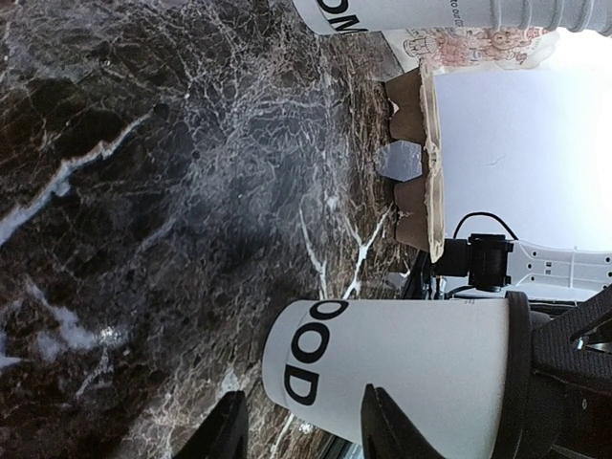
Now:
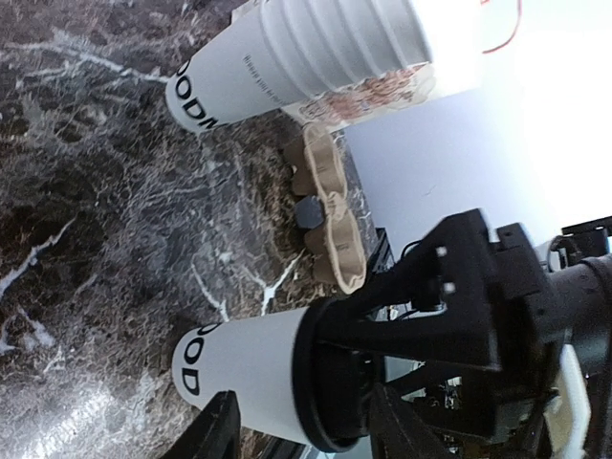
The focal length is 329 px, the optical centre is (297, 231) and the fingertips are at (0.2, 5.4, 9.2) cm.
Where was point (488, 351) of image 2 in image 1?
out of view
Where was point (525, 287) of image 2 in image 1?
out of view
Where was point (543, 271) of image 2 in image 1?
out of view
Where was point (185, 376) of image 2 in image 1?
[292, 377]
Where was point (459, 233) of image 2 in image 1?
out of view
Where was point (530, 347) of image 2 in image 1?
out of view
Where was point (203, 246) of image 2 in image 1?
[313, 185]
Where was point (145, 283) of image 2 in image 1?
[244, 234]
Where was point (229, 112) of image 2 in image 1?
[379, 14]
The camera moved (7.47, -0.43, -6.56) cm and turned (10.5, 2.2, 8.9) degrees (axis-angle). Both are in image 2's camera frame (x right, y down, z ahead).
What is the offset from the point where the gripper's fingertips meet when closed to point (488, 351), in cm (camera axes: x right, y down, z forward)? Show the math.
In image 1: out of view, so can't triangulate
Estimated depth ≈ 9.0 cm
Right of the camera ≈ 6.2 cm
Down from the camera ≈ 3.9 cm
From the fingertips = (right, down, depth) - fingertips = (6.2, 3.9, 9.0) - (0.2, 5.4, 9.2) = (6.0, -1.5, -0.2) cm
Between the fingers? no
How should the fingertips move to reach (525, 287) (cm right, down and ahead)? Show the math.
In image 1: out of view, so can't triangulate
Estimated depth ≈ 10.3 cm
Right of the camera ≈ 8.7 cm
Down from the camera ≈ 2.1 cm
From the fingertips = (right, down, depth) - fingertips = (8.7, 2.1, 10.3) - (0.2, 5.4, 9.2) = (8.5, -3.3, 1.1) cm
Between the fingers? no
